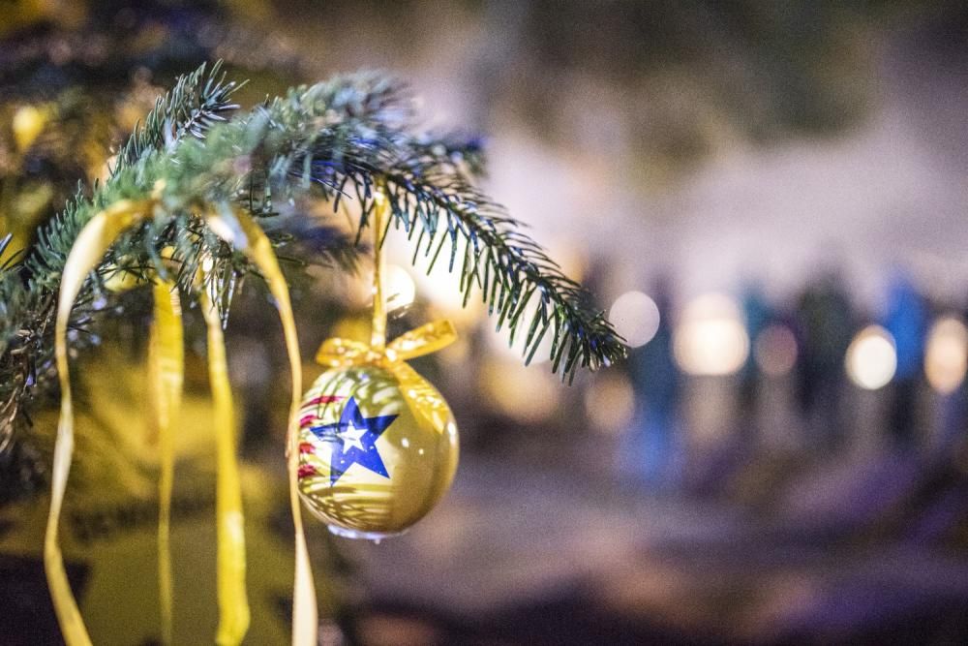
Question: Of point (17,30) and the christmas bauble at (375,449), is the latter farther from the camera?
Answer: No.

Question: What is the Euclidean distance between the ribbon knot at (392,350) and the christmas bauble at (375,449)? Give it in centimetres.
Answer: 6 cm.

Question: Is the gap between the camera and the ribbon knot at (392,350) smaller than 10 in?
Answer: No.

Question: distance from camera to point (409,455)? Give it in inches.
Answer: 18 in.

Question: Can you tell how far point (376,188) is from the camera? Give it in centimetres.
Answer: 45 cm.

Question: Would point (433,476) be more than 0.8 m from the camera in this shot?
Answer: No.

